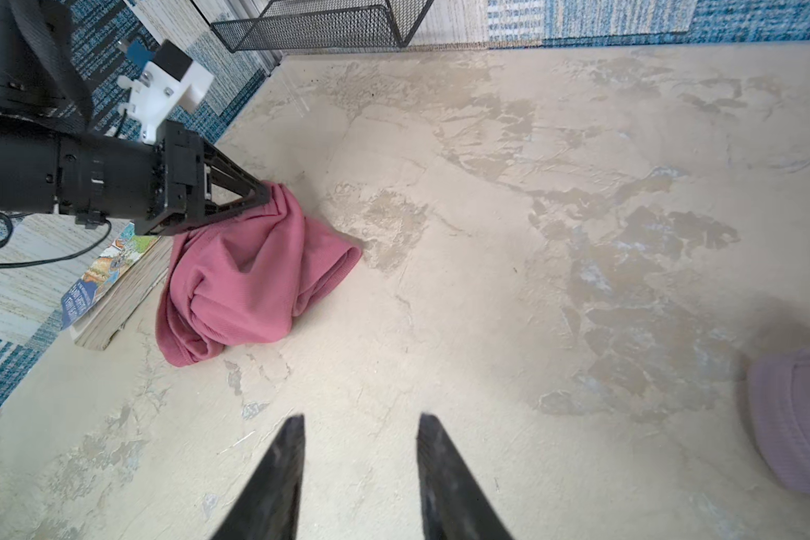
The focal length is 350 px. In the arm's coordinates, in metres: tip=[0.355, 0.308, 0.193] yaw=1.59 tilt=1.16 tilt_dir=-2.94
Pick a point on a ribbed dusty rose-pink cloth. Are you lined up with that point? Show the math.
Ribbed dusty rose-pink cloth: pixel (257, 266)
Where the gripper would land if lowered vertically: (467, 490)
Error right in the picture ≈ -0.138 m
Error up in the picture ≈ 0.153 m
Picture right, in the arm's axes = (cos(yaw), sin(yaw)) = (cos(1.59), sin(1.59)) = (-0.019, 1.000)
Picture up, in the arm's axes = (-sin(yaw), cos(yaw)) = (-1.000, -0.019)
Move = error right × picture right + error up × picture up = -0.138 × (-0.019, 1.000) + 0.153 × (-1.000, -0.019) = (-0.150, -0.141) m
Target = tip + move = (0.355, 0.308) + (-0.150, -0.141) = (0.205, 0.167) m
Length of the move = √((-0.150)² + (-0.141)²) = 0.206 m
Lined up (within 0.02 m)? 0.206 ≥ 0.02, so no
